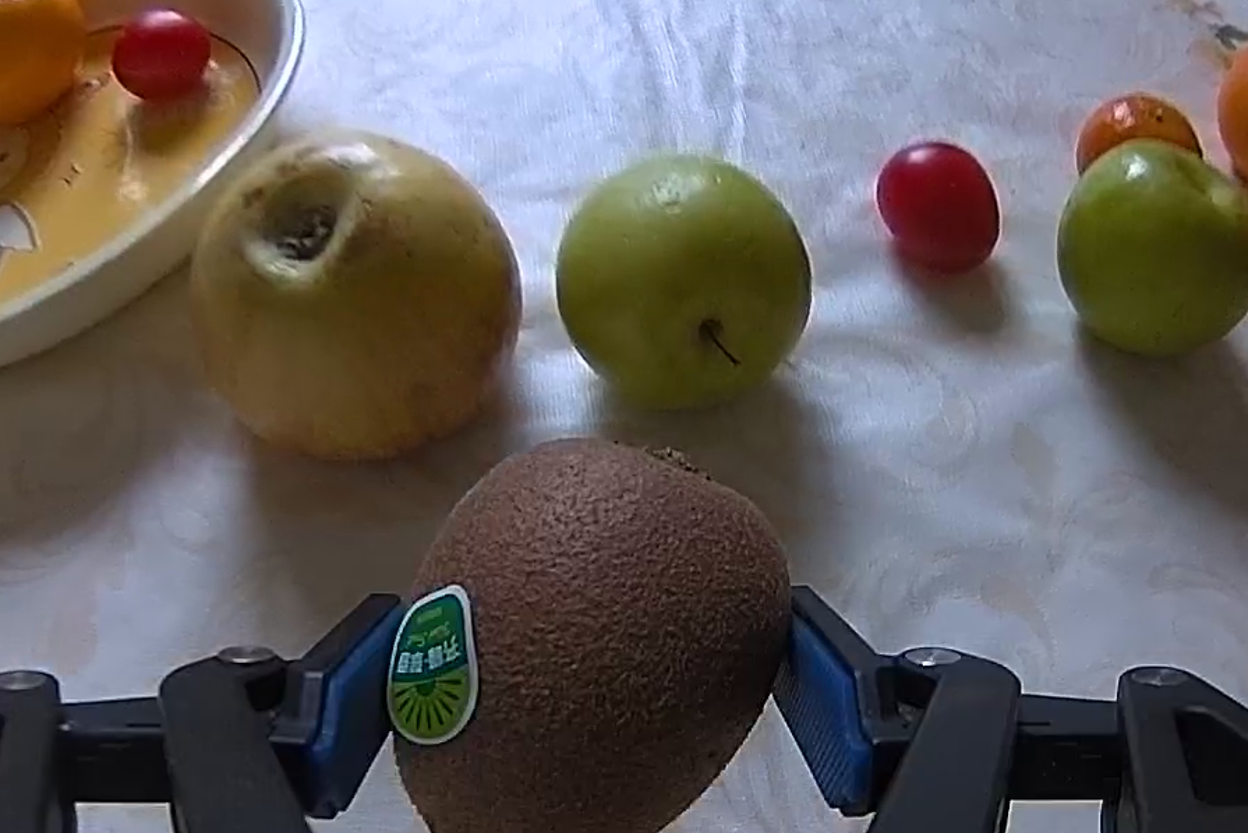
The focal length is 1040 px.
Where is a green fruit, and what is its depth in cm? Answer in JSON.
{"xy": [686, 281], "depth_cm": 20.1}
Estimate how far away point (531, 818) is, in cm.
11.7
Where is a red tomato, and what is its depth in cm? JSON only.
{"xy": [934, 193], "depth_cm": 23.9}
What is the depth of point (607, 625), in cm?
11.7
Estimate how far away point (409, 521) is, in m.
0.214
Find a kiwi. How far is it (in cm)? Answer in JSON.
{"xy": [625, 583], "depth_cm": 12.0}
